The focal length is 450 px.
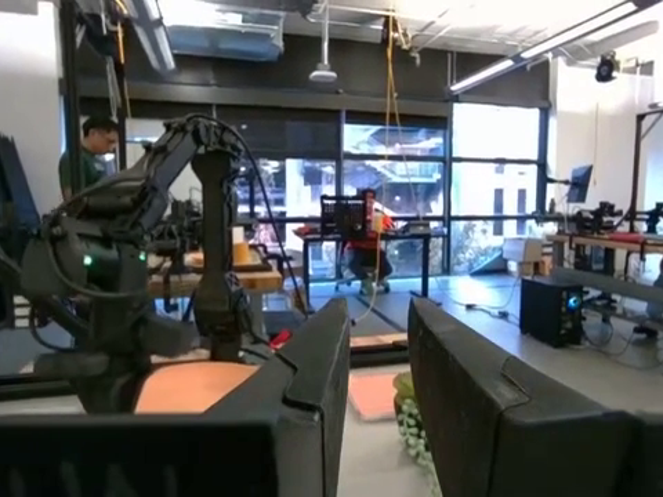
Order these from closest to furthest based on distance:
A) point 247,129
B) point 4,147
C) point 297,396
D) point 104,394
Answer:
point 297,396 < point 104,394 < point 4,147 < point 247,129

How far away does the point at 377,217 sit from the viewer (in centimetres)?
410.0

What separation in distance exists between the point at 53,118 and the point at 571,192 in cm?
432.3

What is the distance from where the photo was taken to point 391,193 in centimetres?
470.5

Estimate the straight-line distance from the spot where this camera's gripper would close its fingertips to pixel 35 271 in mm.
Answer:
411

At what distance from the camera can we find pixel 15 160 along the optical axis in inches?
137.33

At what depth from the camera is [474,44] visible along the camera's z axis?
14.399 ft

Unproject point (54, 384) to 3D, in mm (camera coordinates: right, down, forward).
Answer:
(-430, 212, 708)

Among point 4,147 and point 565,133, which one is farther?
point 565,133

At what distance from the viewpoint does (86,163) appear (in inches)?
107.16

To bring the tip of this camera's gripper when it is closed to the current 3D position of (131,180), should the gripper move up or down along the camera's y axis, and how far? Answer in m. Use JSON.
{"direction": "up", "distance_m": 0.096}

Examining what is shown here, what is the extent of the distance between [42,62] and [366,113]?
281.3cm

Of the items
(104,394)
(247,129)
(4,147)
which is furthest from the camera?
(247,129)

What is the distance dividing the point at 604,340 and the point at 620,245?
2.667ft

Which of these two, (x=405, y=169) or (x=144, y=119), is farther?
(x=405, y=169)

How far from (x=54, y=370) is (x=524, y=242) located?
5.13 metres

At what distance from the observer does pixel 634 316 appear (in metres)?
2.95

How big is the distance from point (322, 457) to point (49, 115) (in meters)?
4.31

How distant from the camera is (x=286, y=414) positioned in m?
0.06

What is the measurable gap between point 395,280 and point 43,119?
3409 millimetres

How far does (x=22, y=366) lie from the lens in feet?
2.52

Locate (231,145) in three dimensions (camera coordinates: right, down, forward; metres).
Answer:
(-0.158, -0.163, 0.717)

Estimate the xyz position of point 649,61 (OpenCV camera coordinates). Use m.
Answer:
(3.233, -1.899, 4.391)

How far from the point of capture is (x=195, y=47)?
364.2cm

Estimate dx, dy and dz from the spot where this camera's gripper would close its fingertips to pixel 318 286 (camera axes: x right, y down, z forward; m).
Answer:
(-0.133, 0.339, 4.149)

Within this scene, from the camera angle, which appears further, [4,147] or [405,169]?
[405,169]

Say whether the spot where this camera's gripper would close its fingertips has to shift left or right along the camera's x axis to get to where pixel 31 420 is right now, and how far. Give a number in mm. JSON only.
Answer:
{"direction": "left", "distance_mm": 38}
